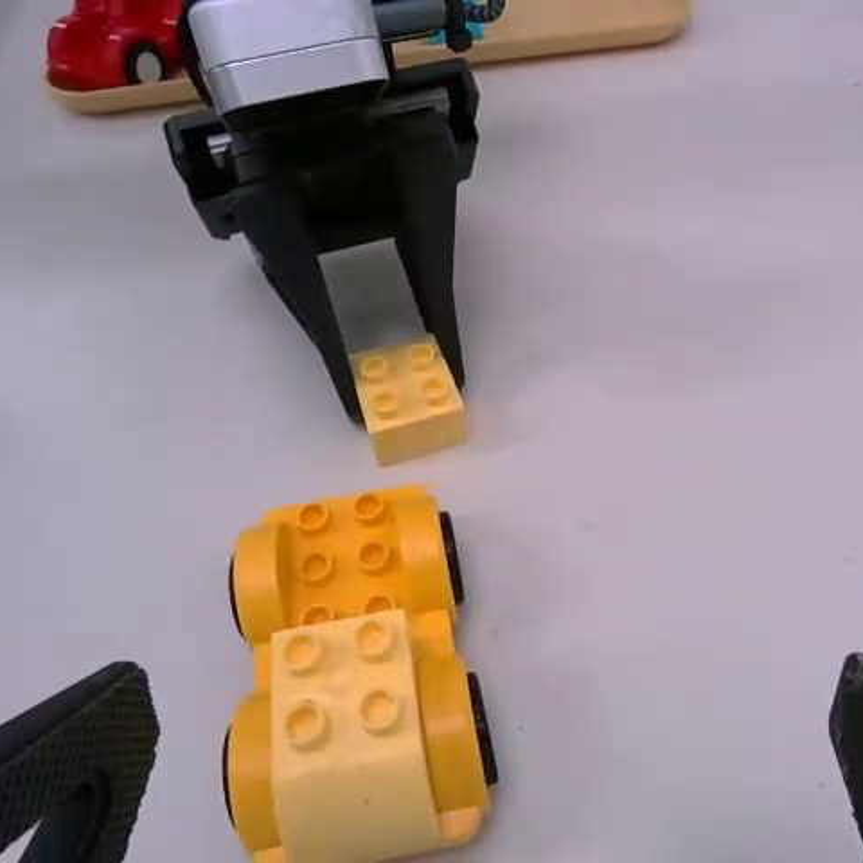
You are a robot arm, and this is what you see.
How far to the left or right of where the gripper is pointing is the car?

Just about 20.4 cm to the left.

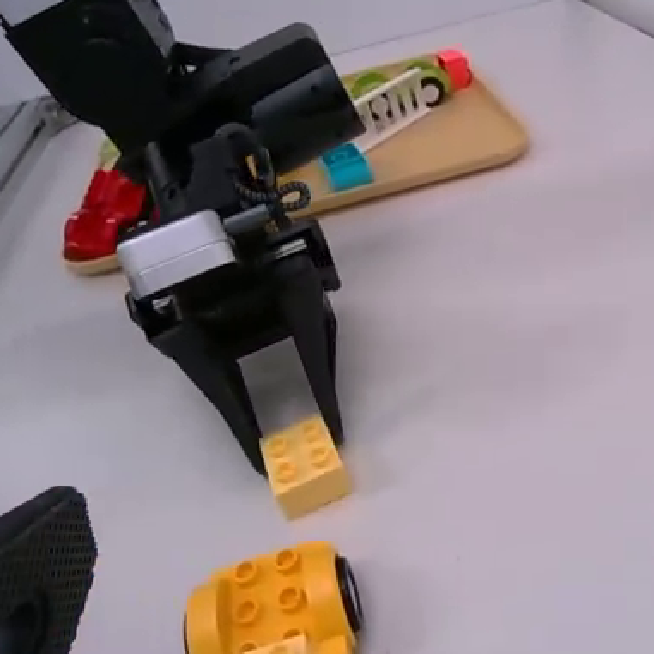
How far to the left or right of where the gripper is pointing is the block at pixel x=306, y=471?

Just about 4.7 cm to the left.

